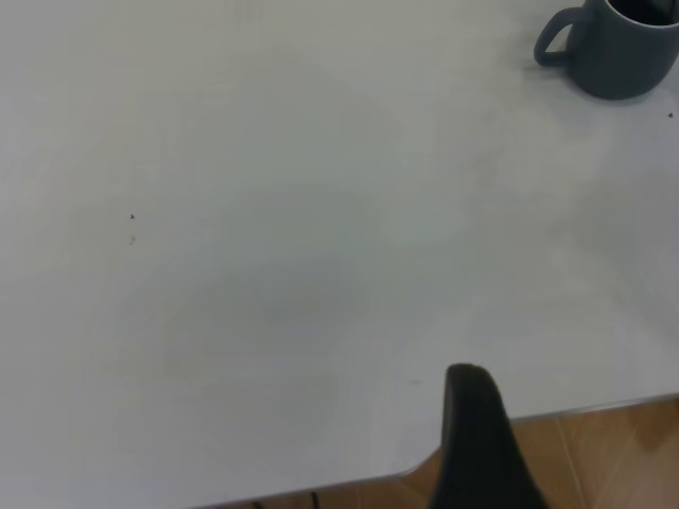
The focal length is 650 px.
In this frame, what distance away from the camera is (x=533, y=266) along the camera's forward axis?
0.517m

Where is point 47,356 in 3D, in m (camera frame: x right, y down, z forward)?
(-0.222, 0.070, 0.485)

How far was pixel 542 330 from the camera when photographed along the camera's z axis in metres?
0.493

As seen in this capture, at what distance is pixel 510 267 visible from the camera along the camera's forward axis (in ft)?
1.694

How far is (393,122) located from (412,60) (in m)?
0.074

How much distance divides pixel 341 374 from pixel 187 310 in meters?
0.129

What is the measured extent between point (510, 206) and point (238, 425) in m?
0.279

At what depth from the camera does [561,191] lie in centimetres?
54.7

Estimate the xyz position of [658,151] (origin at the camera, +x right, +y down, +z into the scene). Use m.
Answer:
(0.268, -0.096, 0.565)

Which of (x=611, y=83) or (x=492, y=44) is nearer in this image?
(x=611, y=83)

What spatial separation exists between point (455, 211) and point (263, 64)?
231 mm

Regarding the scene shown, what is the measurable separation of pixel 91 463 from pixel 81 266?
0.155 metres

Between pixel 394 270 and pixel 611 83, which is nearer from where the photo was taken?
pixel 394 270

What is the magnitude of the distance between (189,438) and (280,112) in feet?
0.957

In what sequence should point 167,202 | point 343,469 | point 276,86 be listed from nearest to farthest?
point 343,469
point 167,202
point 276,86

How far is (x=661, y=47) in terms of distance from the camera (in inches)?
20.90

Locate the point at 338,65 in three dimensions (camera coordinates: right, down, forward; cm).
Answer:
(-0.7, -18.4, 60.8)

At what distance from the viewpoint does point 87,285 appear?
0.510 metres

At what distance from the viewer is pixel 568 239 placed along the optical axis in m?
0.527

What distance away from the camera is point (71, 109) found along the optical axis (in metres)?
0.585

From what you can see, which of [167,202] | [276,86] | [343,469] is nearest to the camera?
[343,469]

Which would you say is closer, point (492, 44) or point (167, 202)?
point (167, 202)

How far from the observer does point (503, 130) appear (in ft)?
1.885
